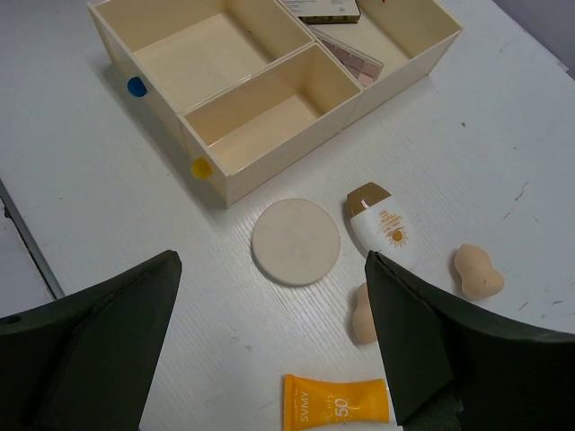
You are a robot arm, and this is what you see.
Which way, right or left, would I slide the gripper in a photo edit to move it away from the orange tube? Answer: Left
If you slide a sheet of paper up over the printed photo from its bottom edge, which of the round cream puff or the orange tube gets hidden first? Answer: The orange tube
